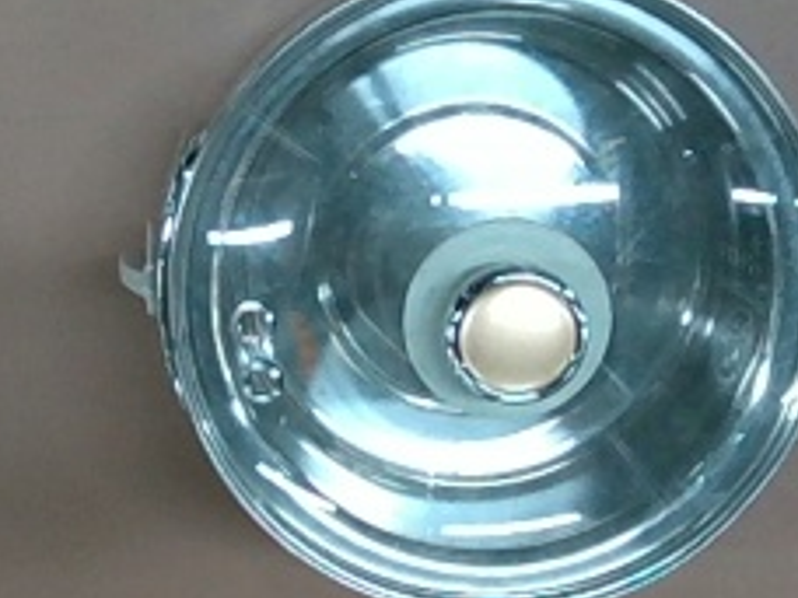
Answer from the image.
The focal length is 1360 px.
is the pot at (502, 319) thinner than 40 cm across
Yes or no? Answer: Yes.
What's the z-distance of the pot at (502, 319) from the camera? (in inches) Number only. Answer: 17.3
